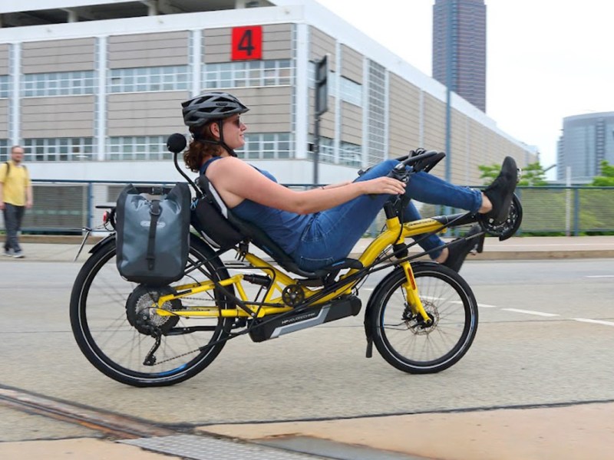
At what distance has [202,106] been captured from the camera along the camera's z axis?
383 cm

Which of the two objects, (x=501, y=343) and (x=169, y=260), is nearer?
(x=169, y=260)

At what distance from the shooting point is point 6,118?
56.5 m

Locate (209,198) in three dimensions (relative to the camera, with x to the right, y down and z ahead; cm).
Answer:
(-50, -17, 387)

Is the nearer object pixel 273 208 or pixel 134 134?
pixel 273 208

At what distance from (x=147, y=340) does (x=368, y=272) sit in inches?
49.4

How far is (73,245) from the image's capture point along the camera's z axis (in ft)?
51.1

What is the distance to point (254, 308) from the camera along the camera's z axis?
156 inches

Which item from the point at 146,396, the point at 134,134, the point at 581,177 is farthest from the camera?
the point at 134,134

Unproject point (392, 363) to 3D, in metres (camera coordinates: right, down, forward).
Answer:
(0.48, 0.75, 4.19)

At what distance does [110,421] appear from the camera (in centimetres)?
330

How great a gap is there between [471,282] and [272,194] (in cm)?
618

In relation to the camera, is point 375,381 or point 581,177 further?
point 581,177

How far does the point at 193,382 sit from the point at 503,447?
178 centimetres

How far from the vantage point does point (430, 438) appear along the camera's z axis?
307 cm

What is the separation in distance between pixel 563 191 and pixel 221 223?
640 inches

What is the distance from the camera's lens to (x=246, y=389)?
3889 mm

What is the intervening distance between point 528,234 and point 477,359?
14.6 meters

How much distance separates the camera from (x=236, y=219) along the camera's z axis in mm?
3869

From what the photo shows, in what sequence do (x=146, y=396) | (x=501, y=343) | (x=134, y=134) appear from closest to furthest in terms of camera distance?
(x=146, y=396) < (x=501, y=343) < (x=134, y=134)

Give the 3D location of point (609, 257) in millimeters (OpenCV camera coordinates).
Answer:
(6051, 560, 14875)

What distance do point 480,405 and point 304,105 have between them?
46.3m

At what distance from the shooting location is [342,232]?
13.4 ft
